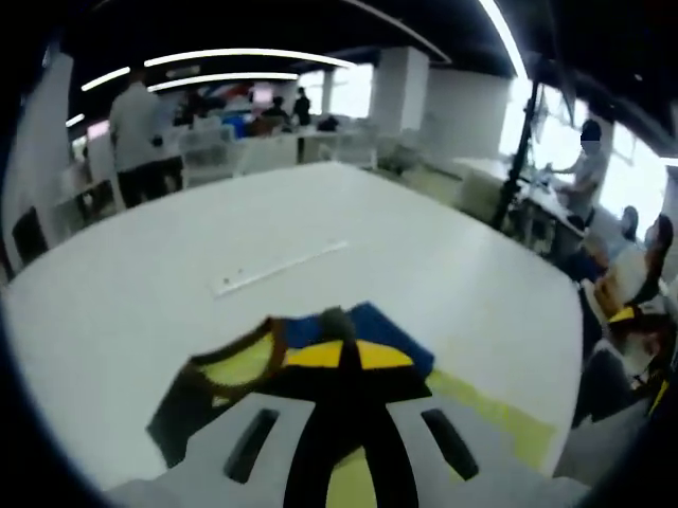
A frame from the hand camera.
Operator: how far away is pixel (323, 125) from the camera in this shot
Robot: 258.5 cm.
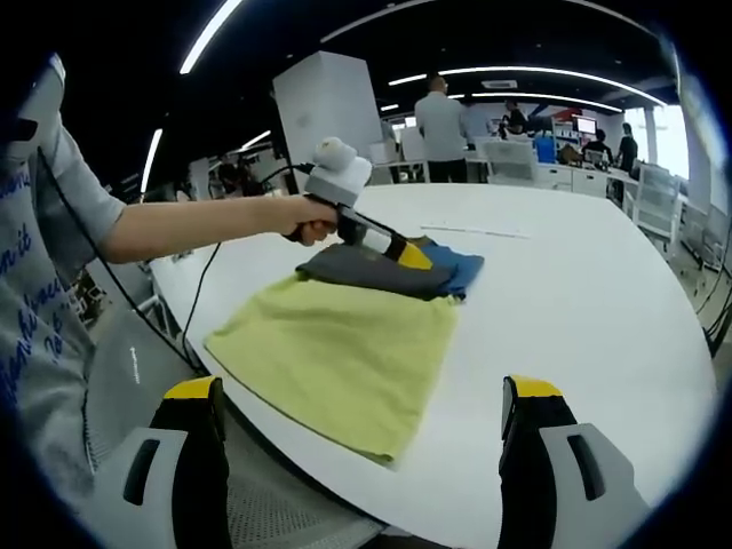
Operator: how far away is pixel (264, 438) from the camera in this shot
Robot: 20.8 cm.
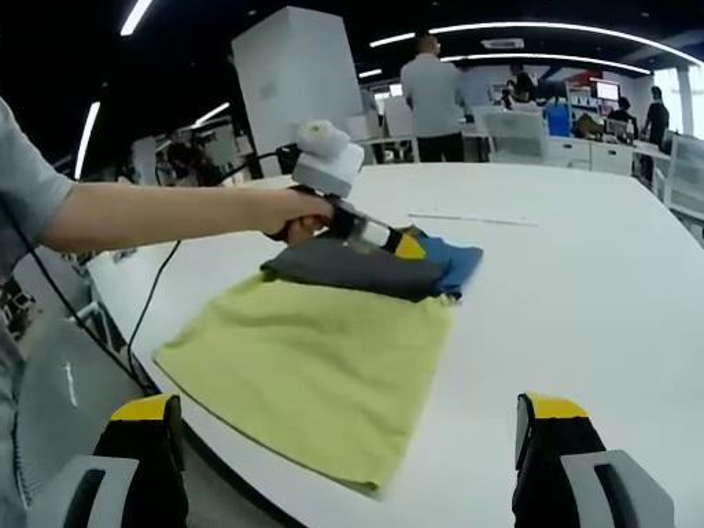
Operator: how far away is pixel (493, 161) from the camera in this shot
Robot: 176.2 cm.
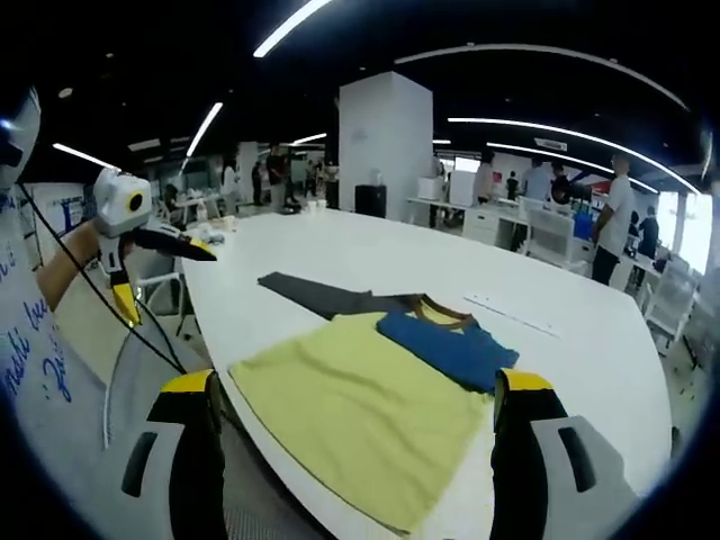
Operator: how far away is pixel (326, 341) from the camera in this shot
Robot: 42.7 cm.
